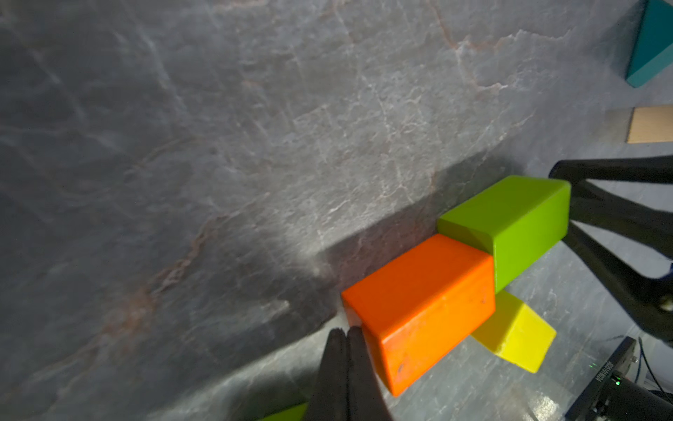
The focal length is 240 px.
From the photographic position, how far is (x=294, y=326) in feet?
0.315

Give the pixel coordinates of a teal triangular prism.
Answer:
[651,44]

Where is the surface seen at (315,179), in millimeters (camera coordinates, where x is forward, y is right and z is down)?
(88, -9, -10)

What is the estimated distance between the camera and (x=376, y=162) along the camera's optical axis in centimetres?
9.8

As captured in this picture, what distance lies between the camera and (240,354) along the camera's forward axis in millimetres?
89

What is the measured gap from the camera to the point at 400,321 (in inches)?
3.21

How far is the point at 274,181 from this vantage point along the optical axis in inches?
3.21

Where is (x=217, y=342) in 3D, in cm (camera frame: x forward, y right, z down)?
(8.4, -4.3, 4.5)

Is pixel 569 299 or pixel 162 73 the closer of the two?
pixel 162 73

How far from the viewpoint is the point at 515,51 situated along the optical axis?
0.122 m

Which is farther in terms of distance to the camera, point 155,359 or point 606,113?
point 606,113

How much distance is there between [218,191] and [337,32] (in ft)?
0.209

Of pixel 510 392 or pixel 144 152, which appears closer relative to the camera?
pixel 144 152

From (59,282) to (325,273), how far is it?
7.7 cm

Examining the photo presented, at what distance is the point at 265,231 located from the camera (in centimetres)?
8.3

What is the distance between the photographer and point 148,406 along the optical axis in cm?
7.8

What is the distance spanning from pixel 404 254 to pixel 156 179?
9.8cm

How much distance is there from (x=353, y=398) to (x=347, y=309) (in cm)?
3.6
